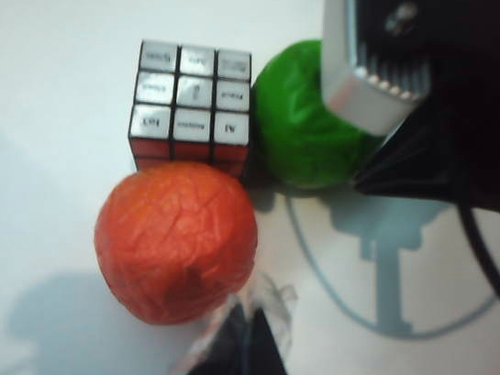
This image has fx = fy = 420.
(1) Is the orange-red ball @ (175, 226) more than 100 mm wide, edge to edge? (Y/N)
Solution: N.
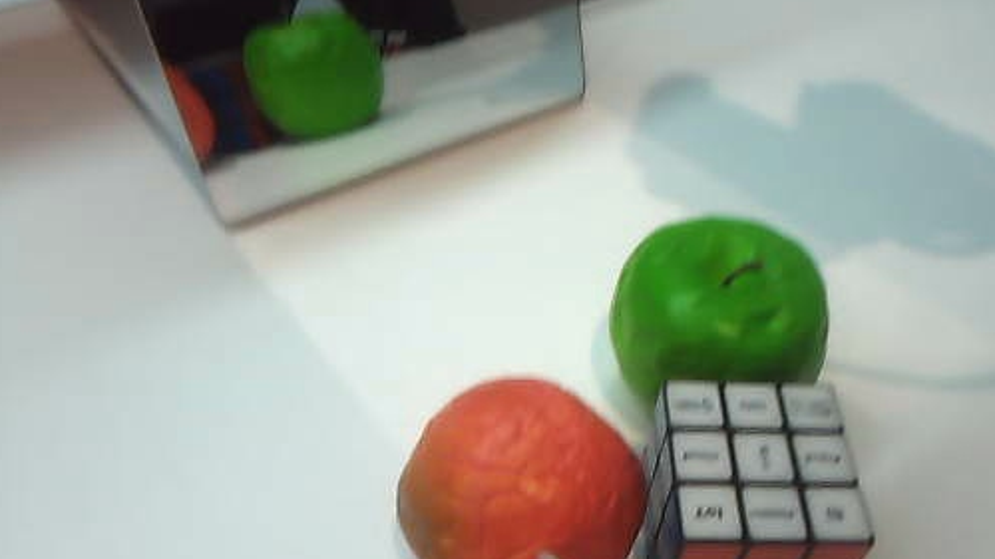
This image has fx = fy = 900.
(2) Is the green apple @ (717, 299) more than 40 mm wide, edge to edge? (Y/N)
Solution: Y.
